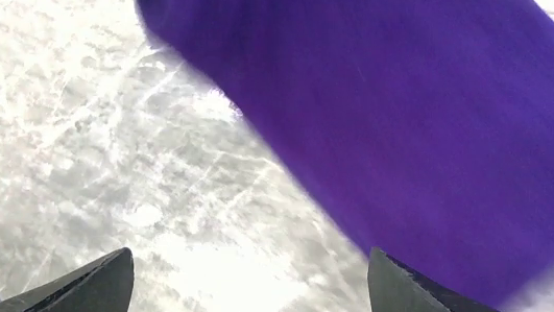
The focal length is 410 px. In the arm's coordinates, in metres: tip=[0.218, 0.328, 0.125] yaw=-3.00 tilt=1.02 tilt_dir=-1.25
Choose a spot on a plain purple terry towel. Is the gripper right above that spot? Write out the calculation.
Plain purple terry towel: pixel (417, 93)
Where the gripper would land: (305, 261)
Error right in the image ≈ 0.071 m
Error up in the image ≈ 0.100 m
Image right, in the arm's axes = (cos(yaw), sin(yaw)) = (cos(-3.00), sin(-3.00)) = (-0.990, -0.141)
Image up, in the arm's axes = (-sin(yaw), cos(yaw)) = (0.141, -0.990)
Move = error right × image right + error up × image up = 0.071 × (-0.990, -0.141) + 0.100 × (0.141, -0.990) = (-0.056, -0.109) m
Goal = tip + move = (0.218, 0.328) + (-0.056, -0.109) = (0.162, 0.219) m
Distance to move = √((-0.056)² + (-0.109)²) = 0.123 m
Lined up (within 0.02 m)? 0.123 ≥ 0.02, so no
